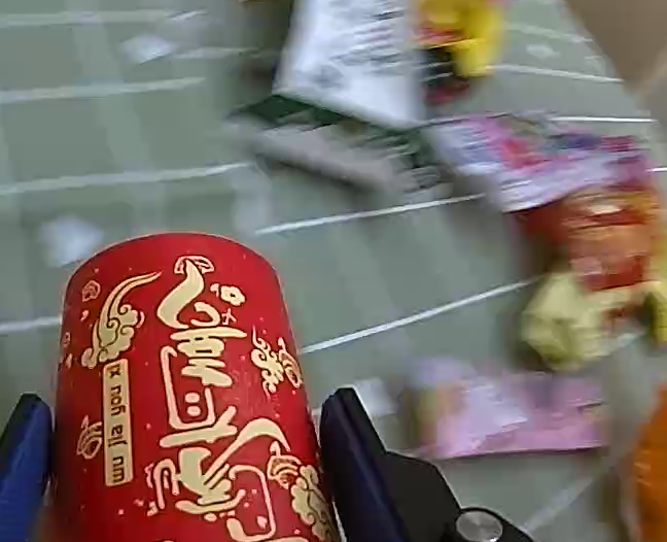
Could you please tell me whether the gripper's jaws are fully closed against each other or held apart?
The jaws are held apart, with something between them.
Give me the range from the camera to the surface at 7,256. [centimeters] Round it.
~18 centimetres
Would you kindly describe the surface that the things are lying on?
They are lying on a greyish-green surface with white lines across it.
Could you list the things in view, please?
A red cup with gold designs, several colourful packets, and gripper jaws.
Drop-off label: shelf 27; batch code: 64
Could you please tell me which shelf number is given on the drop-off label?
The drop-off label gives shelf 27.
